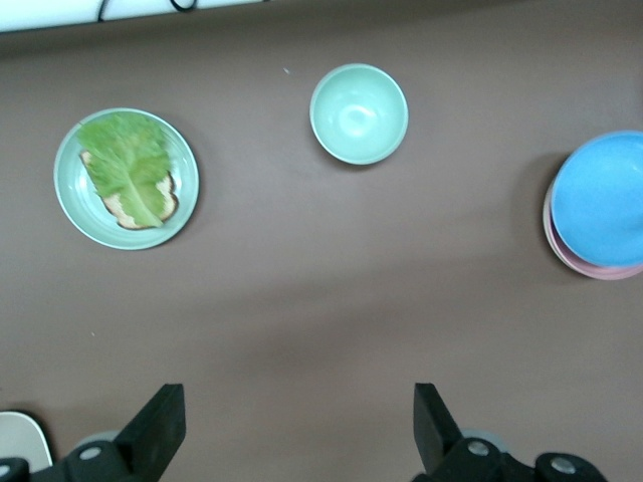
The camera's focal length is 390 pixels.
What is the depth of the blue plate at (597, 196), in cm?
60.0
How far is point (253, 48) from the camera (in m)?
0.573
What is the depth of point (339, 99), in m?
0.575
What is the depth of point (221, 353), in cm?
60.4
